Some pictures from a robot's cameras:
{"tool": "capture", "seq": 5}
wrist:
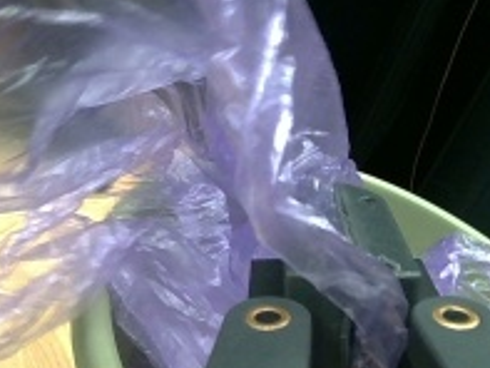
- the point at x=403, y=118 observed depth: 1.61 m.
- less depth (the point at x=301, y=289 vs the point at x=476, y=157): The point at x=301, y=289.
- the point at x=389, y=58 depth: 1.55 m.
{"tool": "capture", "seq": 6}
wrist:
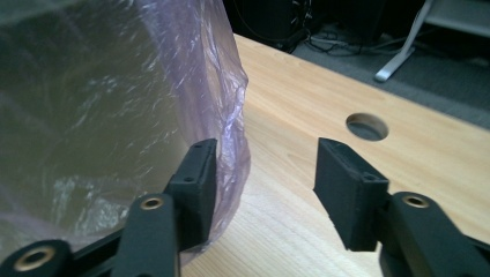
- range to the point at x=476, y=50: 1.55 m.
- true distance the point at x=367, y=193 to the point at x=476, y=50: 2.12 m.
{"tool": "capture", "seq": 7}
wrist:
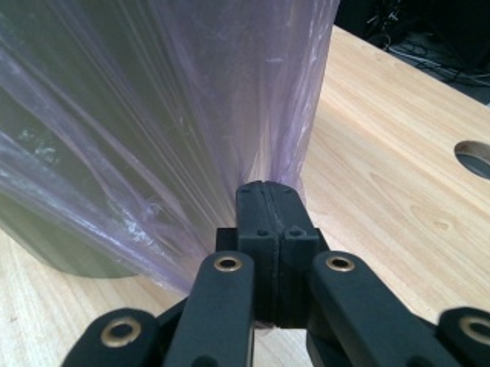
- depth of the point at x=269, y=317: 0.08 m.
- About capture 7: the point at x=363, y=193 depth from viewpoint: 0.26 m.
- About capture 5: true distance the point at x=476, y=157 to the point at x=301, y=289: 1.61 m.
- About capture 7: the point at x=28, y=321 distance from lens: 0.17 m.
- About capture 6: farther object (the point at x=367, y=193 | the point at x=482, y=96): The point at x=482, y=96.
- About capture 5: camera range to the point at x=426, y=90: 1.54 m.
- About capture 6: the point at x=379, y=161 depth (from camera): 0.27 m.
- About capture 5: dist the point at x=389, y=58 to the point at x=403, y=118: 0.19 m.
